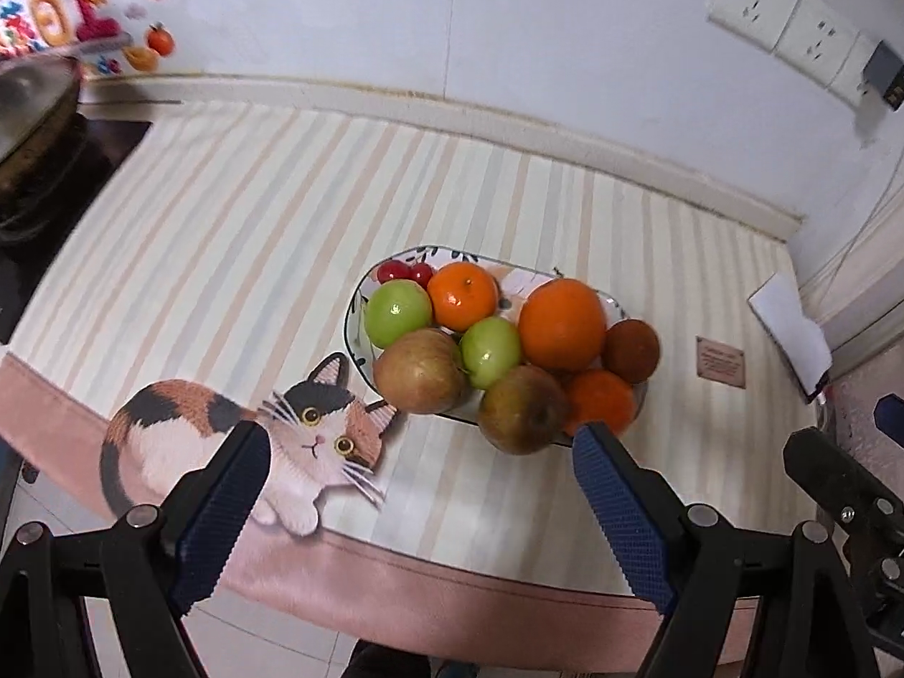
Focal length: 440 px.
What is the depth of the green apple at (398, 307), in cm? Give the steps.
True size ≈ 5.7 cm
Endpoints: (364, 325), (426, 294)
Size in the image = √((426 - 364)² + (325 - 294)²) = 69 px
Depth = focal length · true size / size in the image = 440 · 5.7 / 69 = 36.3 cm
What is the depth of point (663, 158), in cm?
49.3
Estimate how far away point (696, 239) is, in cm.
48.7
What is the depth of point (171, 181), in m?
0.505
